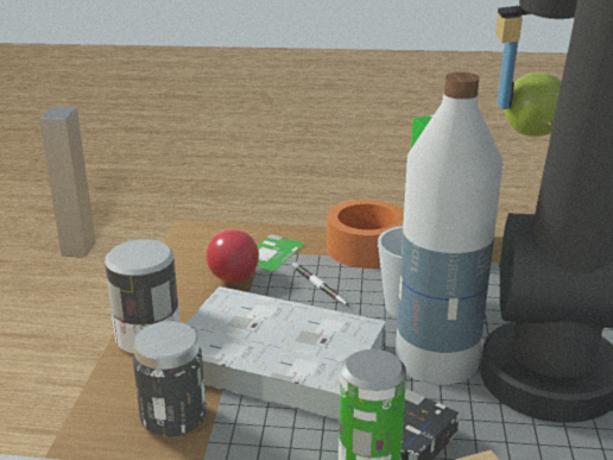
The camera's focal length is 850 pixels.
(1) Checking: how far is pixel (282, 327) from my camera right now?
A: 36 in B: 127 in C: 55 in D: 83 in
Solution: A
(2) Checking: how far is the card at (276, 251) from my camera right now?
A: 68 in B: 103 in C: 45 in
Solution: C
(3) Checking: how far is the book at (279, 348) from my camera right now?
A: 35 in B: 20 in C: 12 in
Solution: A
